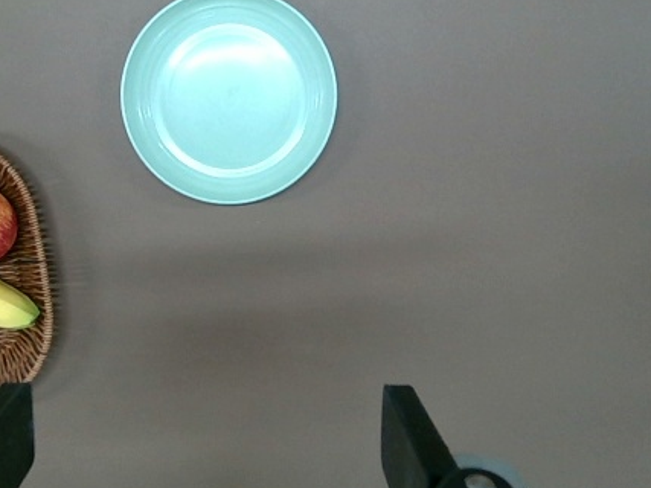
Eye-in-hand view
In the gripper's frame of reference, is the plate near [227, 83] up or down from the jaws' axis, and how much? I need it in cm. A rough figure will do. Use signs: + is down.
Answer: -11
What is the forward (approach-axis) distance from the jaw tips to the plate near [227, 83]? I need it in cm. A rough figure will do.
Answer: 41
